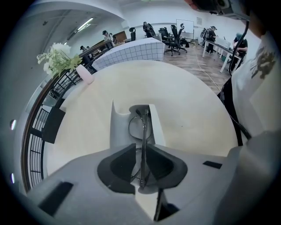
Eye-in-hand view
* **larger camera distance the point at (131, 93) or the point at (89, 74):** the point at (89, 74)
* **the point at (187, 66) to the point at (89, 74) straight line:** 207.7 centimetres
* **est. distance the point at (114, 52) to the point at (171, 107):** 101.3 centimetres
* **the point at (120, 111) to the point at (131, 93) dist:** 6.9 centimetres
